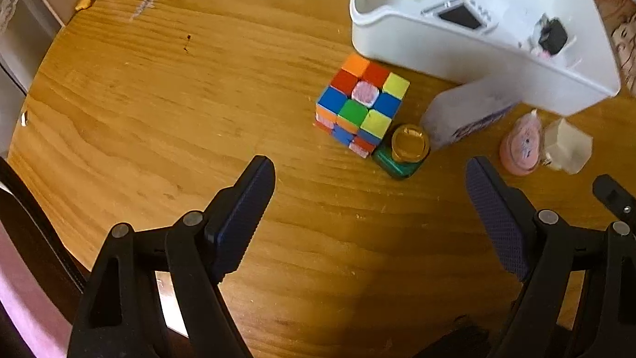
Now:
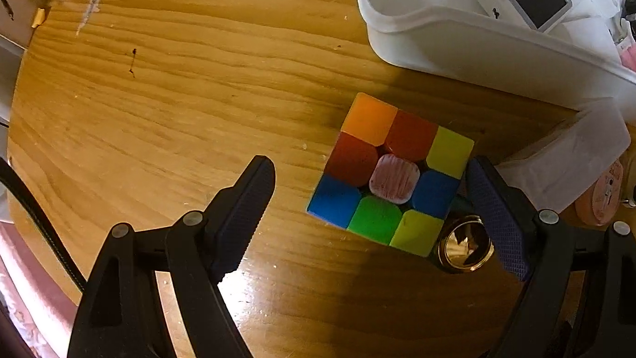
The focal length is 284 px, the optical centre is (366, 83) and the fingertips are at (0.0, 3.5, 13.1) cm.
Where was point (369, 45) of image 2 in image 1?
[353, 46]
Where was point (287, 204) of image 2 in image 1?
[293, 134]
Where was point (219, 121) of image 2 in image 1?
[253, 82]
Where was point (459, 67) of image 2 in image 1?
[409, 57]
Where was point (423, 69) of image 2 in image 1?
[386, 60]
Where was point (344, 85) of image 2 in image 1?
[336, 67]
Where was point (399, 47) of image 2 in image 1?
[369, 39]
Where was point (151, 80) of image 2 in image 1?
[203, 56]
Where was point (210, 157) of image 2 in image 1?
[244, 104]
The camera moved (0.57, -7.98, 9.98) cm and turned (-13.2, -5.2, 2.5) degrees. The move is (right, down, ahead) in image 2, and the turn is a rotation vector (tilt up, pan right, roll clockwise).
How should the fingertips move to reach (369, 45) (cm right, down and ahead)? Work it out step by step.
Same point in image 1: (353, 46)
Lens distortion: small
With the camera's turn undone = (353, 46) rotated by (13.2, 5.2, -2.5) degrees = (376, -24)
Parallax in y = -24 - 45 = -69 px
Pixels from centre = -24 - 83 = -107 px
Depth = (focal length * move down - pixels from centre * move ahead) / parallax = (284 * (-7.98) - (-107) * 9.98) / (-69) = (-2266.32 - (-1067.86)) / (-69) = -1198.46 / (-69) = 17.4 cm
Right of the camera = (x - centre x) * depth / focal length = (369 - 366) * 17.4 / 284 = 0.2 cm
Down from the camera = (y - centre y) * depth / focal length = (45 - 83) * 17.4 / 284 = -2.3 cm
From the fingertips = (right, down, depth) - fingertips = (0.2, -2.3, 17.4) - (0.0, 3.5, 13.1) = (0.2, -5.8, 4.3) cm
Between the fingers? no
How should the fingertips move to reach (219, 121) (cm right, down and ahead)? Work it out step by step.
Same point in image 1: (253, 82)
Lens distortion: noticeable, but triangulation still works here
With the camera's turn undone = (253, 82) rotated by (13.2, 5.2, -2.5) degrees = (278, 21)
Parallax in y = 21 - 121 = -100 px
Pixels from centre = 21 - 83 = -62 px
Depth = (focal length * move down - pixels from centre * move ahead) / parallax = (284 * (-7.98) - (-62) * 9.98) / (-100) = (-2266.32 - (-618.76)) / (-100) = -1647.56 / (-100) = 16.5 cm
Right of the camera ~ -9.5 cm
Down from the camera ~ 2.5 cm
From the fingertips = (right, down, depth) - fingertips = (-9.5, 2.5, 16.5) - (0.0, 3.5, 13.1) = (-9.5, -1.0, 3.4) cm
Between the fingers? no
